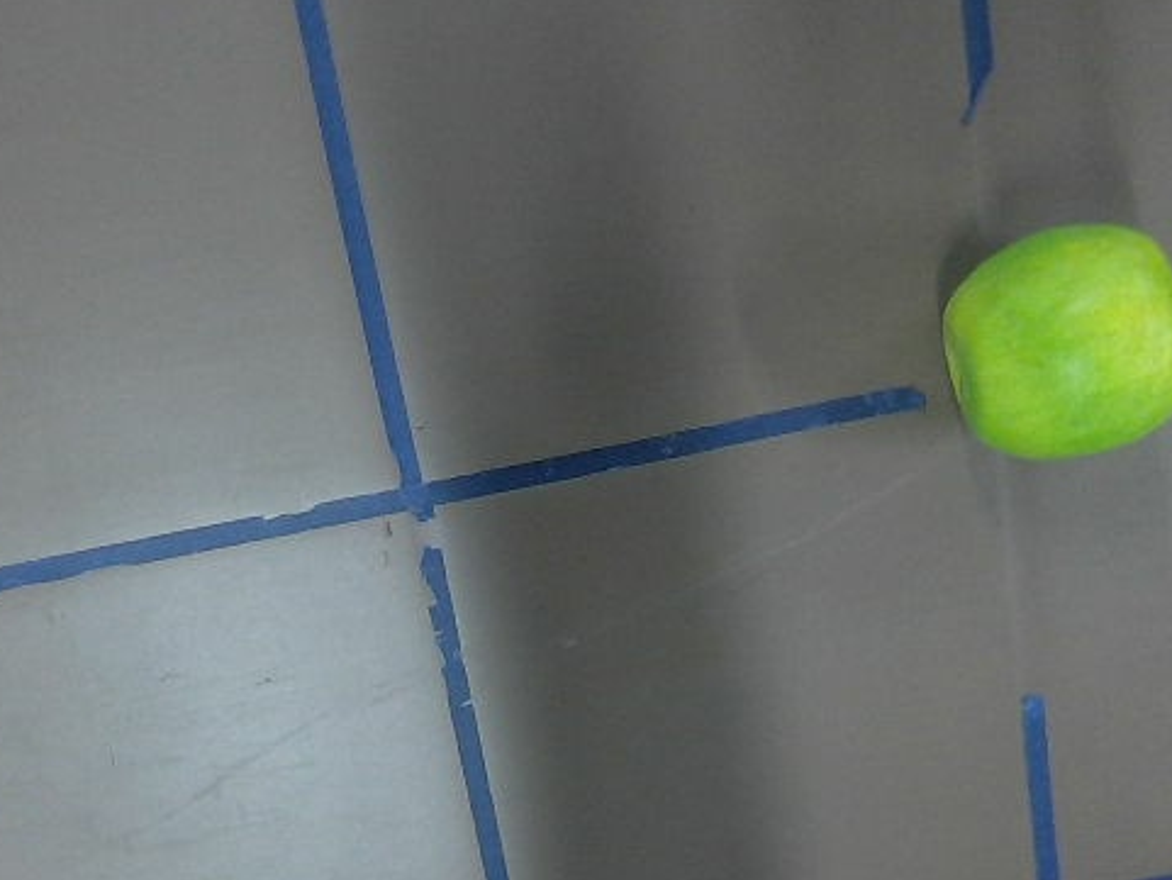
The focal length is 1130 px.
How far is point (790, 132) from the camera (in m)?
0.431
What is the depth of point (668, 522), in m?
0.464
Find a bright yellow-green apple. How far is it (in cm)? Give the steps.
Location: (1068, 337)
Edge pixels: (1045, 233), (1089, 452)
Apparent size = sqrt((1089 - 1045)**2 + (452 - 233)**2) = 223 px
True size ~ 8.0 cm
Depth = focal length * true size / apparent size = 1130 * 8.0 / 223 = 40.5 cm
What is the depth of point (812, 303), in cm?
44.6
